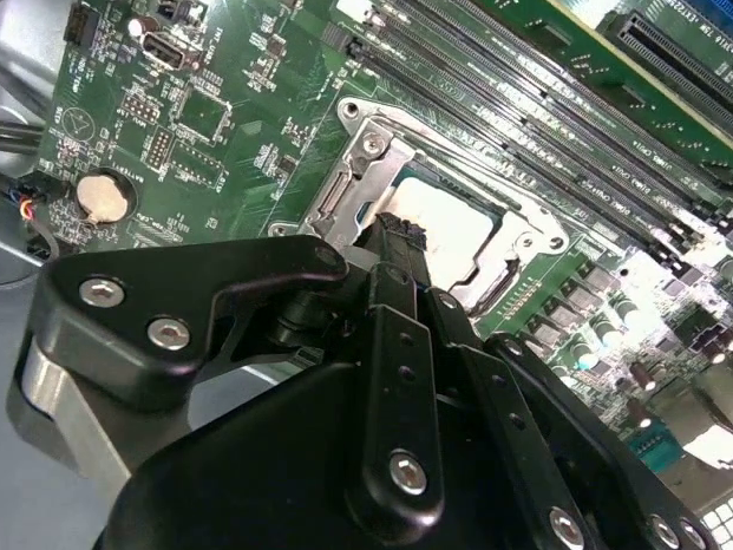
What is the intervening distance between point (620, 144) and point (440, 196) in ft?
0.21

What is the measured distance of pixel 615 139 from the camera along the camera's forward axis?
0.531 ft

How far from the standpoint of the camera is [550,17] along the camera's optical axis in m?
0.12

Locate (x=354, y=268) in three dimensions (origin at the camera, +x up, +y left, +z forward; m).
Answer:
(0.002, 0.003, 0.124)

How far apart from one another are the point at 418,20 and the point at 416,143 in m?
0.04

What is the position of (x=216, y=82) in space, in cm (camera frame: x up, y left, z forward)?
(6.8, 5.3, 16.2)

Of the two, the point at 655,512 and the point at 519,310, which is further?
the point at 519,310

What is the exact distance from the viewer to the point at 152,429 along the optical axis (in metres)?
0.07

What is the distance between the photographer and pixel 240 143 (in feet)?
0.56

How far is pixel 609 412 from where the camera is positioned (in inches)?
8.79

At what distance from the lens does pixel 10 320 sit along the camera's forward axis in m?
0.17

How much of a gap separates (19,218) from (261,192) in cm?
11.4

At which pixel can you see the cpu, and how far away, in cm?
[447, 228], 17.6 cm

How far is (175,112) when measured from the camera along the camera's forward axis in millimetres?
168

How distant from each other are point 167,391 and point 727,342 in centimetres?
21.3

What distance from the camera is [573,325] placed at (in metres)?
0.20

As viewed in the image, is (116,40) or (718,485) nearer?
(116,40)

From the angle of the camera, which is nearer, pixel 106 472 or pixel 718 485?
pixel 106 472
